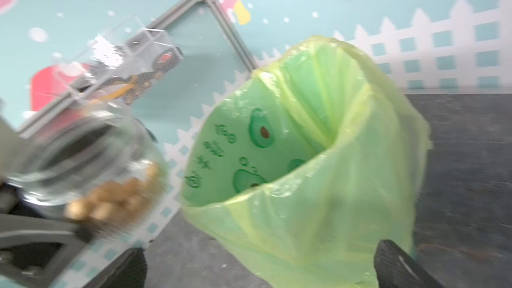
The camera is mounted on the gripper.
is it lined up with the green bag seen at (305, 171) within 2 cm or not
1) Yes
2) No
2
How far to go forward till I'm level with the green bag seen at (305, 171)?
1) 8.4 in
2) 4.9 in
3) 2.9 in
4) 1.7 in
3
